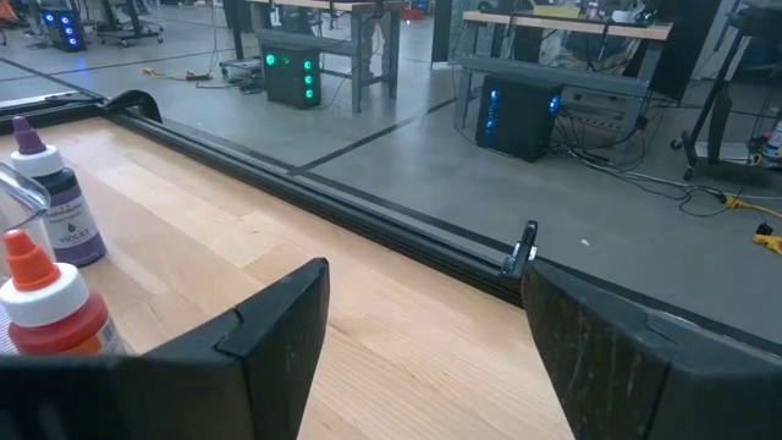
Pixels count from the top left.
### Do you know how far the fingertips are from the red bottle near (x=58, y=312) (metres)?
That's about 0.168m.

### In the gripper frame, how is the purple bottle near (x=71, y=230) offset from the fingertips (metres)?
You'd move 0.261m to the left, 0.061m down and 0.187m forward.

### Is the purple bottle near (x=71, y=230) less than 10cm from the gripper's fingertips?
No

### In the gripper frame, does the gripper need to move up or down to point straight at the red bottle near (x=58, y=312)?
For pointing at the red bottle near (x=58, y=312), the required vertical shift in the tool frame is down.

